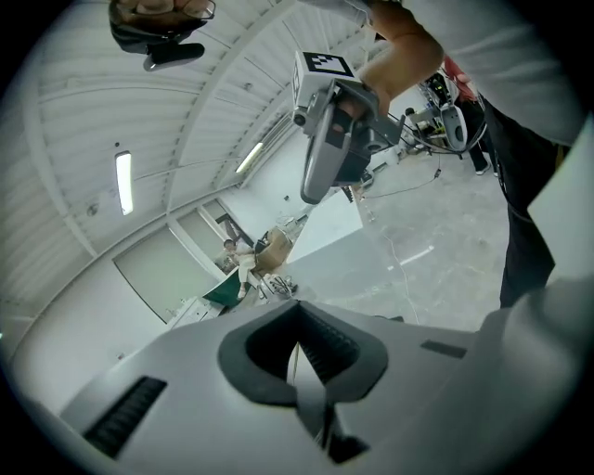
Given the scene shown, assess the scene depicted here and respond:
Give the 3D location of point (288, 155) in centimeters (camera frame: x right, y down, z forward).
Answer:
(-29.5, -255.4, 418.2)

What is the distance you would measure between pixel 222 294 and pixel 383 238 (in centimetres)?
293.2

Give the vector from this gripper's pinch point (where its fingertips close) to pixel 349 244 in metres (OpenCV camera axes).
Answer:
(0.355, 0.016, 0.837)

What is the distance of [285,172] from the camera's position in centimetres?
451.2

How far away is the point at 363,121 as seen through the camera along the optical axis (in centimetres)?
13.2

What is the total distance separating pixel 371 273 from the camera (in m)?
1.006

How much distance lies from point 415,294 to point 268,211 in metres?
5.238

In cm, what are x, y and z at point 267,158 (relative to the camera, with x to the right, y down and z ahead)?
(-95.4, -247.0, 417.3)

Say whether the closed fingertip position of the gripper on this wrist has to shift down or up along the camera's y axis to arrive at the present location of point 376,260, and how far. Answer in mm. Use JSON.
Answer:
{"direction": "down", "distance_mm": 135}

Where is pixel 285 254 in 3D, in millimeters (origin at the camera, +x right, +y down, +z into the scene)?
(-273, 462, 3187)

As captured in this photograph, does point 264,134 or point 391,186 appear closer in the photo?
point 391,186

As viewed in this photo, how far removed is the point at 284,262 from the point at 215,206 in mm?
3039

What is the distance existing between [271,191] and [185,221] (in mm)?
3009

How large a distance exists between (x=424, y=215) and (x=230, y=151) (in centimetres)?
406.2

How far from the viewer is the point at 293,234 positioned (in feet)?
14.371

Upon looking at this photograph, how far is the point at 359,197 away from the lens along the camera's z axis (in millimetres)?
2957

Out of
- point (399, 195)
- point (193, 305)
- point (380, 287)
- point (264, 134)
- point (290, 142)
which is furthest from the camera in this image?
point (290, 142)

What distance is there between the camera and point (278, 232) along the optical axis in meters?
3.374

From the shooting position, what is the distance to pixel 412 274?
35.13 inches

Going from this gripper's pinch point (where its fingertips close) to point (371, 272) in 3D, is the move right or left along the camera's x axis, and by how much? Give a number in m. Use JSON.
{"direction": "right", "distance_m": 0.571}

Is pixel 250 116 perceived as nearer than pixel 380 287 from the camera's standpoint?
No

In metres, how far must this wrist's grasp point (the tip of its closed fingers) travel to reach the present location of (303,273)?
1.160

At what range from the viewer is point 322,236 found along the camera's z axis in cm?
120.3

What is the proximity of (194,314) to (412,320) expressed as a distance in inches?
120.86

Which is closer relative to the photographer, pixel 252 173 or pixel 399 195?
pixel 399 195

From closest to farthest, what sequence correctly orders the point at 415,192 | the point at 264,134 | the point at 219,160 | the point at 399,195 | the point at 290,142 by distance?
the point at 415,192
the point at 399,195
the point at 219,160
the point at 264,134
the point at 290,142

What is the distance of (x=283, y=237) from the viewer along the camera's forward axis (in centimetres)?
341.8
